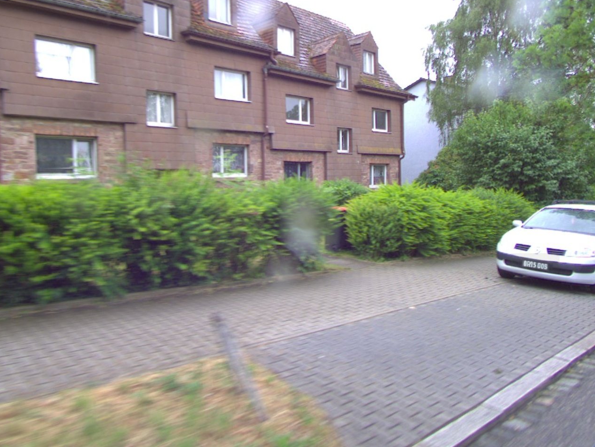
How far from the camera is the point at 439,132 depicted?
34.6 m

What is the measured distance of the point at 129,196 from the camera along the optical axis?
18.9ft

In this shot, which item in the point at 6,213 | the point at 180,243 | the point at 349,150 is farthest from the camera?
the point at 349,150

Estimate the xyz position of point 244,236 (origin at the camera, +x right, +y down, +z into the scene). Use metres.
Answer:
(-0.86, 0.19, 7.50)

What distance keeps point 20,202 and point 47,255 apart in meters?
0.67

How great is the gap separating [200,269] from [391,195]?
5.28m

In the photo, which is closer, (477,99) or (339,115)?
(339,115)

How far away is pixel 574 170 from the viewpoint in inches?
730

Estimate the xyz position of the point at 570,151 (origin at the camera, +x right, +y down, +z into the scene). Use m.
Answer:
(10.05, -2.61, 18.71)

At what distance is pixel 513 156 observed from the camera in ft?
59.6

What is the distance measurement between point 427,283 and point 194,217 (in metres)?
4.15

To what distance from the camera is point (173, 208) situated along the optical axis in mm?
6273

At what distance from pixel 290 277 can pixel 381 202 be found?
3377 millimetres

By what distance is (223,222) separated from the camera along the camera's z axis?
22.5 ft

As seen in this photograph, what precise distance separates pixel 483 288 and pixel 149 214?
558 centimetres

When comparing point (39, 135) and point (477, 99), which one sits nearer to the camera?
point (39, 135)

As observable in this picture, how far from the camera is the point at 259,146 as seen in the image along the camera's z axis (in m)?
17.8

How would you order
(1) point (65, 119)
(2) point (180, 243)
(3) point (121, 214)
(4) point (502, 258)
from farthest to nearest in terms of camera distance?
1. (1) point (65, 119)
2. (4) point (502, 258)
3. (2) point (180, 243)
4. (3) point (121, 214)

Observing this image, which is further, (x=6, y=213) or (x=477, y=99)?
(x=477, y=99)

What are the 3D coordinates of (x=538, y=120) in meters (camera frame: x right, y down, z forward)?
(9.20, -3.85, 19.16)

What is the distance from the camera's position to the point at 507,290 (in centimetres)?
817

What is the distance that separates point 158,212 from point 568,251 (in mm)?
6880

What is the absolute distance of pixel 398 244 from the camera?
11414 millimetres
